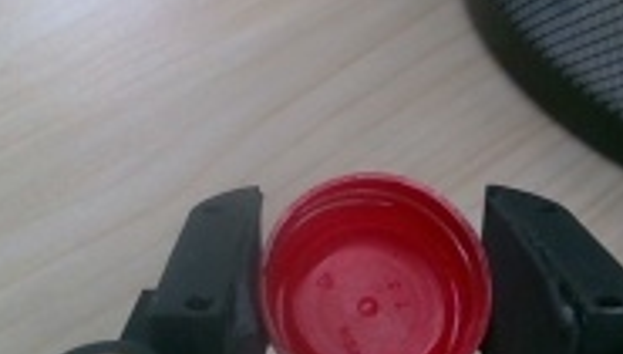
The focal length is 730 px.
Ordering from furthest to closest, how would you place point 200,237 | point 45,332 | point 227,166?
point 227,166 → point 45,332 → point 200,237

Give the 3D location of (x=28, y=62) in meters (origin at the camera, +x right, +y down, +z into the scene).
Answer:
(-0.080, -0.032, 0.207)

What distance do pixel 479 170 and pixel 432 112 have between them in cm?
2.2

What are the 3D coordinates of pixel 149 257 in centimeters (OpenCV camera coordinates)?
(-3.9, 1.9, 17.4)

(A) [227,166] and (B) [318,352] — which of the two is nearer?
(B) [318,352]

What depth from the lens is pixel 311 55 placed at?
21.7 cm

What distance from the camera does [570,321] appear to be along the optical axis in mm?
76

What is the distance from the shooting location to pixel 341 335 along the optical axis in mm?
95

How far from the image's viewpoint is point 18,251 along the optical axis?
17.3 centimetres

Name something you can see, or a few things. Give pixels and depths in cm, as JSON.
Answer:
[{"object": "bottle cap", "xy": [375, 291], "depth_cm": 9.8}]

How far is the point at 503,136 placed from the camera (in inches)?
8.00

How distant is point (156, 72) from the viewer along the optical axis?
208 mm

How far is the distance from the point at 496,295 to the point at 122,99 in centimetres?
13.5

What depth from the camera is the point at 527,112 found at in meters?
0.209

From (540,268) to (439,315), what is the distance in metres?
0.017

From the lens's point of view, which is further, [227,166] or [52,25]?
[52,25]

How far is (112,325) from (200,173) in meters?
0.046

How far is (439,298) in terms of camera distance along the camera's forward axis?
0.097 meters
